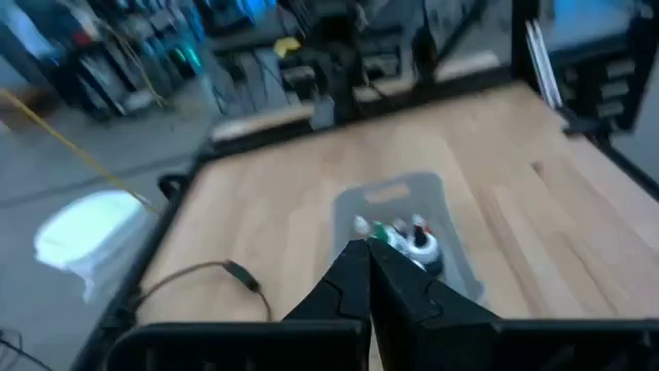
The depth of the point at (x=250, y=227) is 56.5cm.
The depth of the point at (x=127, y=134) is 351.6cm.
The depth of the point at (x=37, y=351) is 155.6cm.
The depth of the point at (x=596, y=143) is 48.1cm.
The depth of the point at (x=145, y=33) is 375.4cm.
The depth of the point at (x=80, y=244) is 111.4cm.
